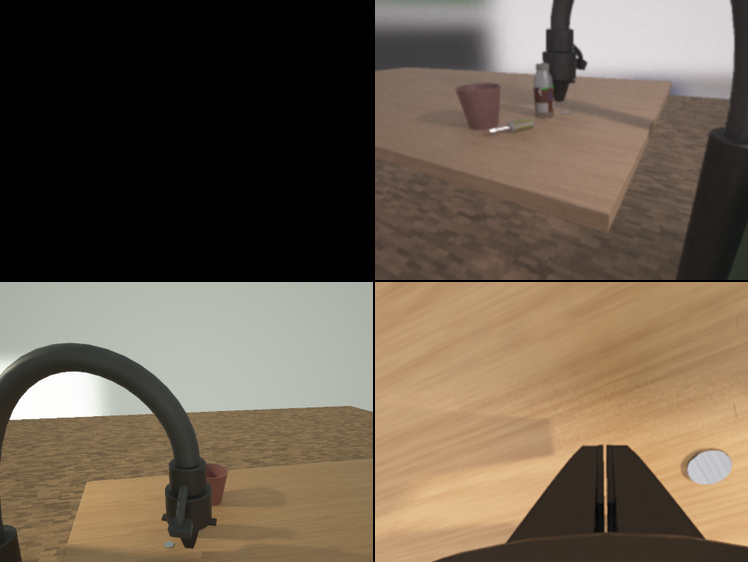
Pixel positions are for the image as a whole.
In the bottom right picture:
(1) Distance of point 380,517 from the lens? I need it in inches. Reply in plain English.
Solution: Seen from the camera, point 380,517 lies at a depth of 6.4 inches.
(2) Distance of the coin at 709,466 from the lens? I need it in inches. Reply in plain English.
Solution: Seen from the camera, the coin at 709,466 lies at a depth of 4.4 inches.
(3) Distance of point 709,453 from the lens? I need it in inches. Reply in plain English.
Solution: Seen from the camera, point 709,453 lies at a depth of 4.3 inches.
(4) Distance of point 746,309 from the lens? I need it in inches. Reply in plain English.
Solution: Seen from the camera, point 746,309 lies at a depth of 3.2 inches.
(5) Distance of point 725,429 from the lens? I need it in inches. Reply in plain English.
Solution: Seen from the camera, point 725,429 lies at a depth of 4.1 inches.
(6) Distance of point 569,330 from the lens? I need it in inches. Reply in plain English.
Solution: Seen from the camera, point 569,330 lies at a depth of 3.7 inches.
